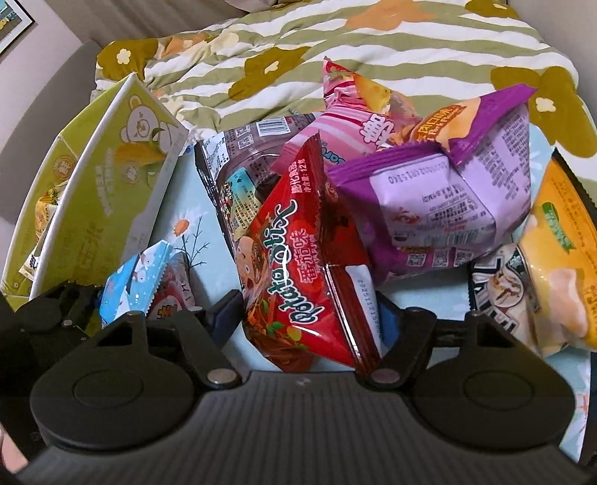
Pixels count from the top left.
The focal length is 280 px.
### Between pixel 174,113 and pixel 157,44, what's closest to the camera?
The closer one is pixel 174,113.

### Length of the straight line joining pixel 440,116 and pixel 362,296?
Around 10.0cm.

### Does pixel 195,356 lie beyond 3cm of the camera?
Yes

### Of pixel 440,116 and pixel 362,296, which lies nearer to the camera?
It looks like pixel 362,296 is nearer.

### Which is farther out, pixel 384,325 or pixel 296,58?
Farther: pixel 296,58

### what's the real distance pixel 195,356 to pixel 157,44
It comes to 127.5cm.

